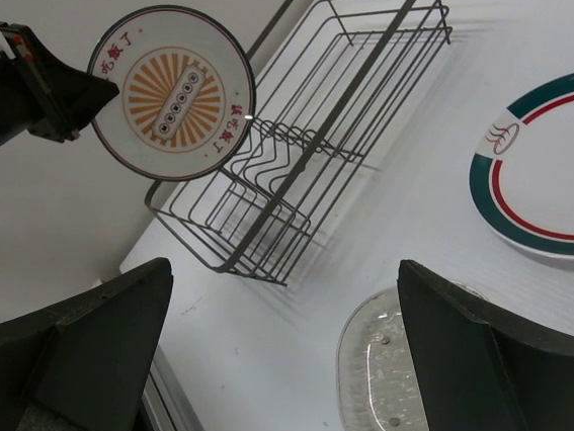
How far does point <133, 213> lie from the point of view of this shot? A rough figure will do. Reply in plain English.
Estimated at 757 millimetres.
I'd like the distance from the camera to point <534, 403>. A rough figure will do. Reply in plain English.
That's 61 millimetres.
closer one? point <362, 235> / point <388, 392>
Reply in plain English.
Point <388, 392> sits closer.
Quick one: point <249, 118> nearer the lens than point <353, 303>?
No.
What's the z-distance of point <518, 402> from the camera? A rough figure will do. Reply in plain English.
That's 65 millimetres.
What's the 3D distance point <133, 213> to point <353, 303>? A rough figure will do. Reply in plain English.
I'd say 519 millimetres.
